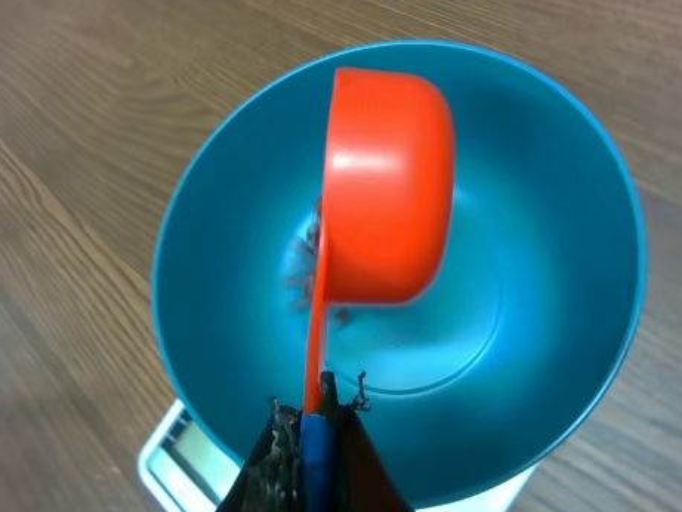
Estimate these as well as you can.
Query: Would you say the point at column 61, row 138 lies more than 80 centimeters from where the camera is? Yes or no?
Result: No.
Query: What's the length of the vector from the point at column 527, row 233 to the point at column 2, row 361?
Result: 33.6 centimeters.
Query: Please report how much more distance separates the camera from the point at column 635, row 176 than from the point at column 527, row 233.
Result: 5.0 centimeters.
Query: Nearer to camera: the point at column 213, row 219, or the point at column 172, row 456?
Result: The point at column 213, row 219.
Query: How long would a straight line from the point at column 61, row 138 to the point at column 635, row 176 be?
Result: 40.3 centimeters.
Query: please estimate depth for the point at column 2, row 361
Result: 31.4 centimeters.
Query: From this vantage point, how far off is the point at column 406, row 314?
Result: 21.5 centimeters.
